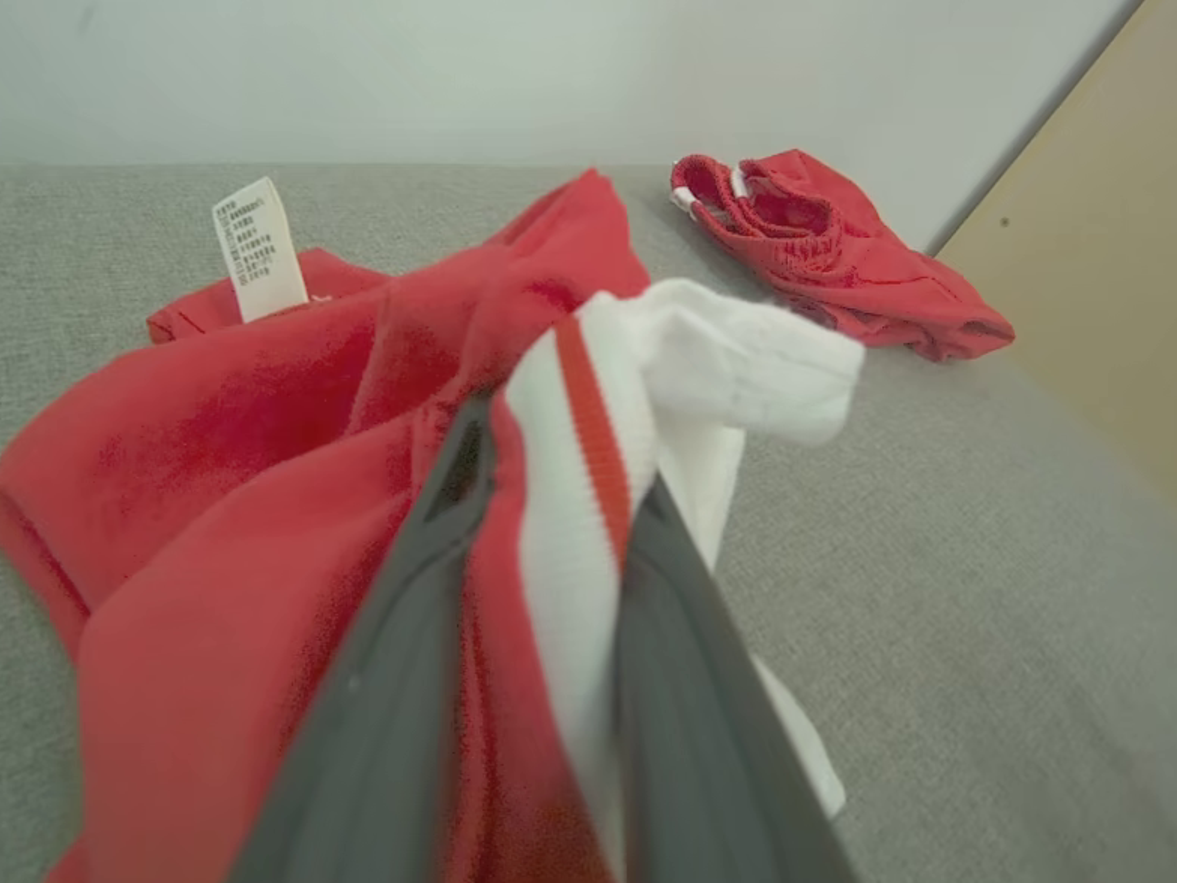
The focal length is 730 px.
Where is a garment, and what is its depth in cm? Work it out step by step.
Pixel: (780, 208)
Edge pixels: (730, 168), (964, 357)
Apparent span = sqrt((964 - 730)**2 + (357 - 168)**2) = 301 px
Actual span ~ 16.9 cm
Depth = focal length * actual span / apparent span = 730 * 16.9 / 301 = 41.0 cm
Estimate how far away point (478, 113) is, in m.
0.56
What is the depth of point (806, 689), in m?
0.21
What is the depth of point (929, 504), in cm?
30.8
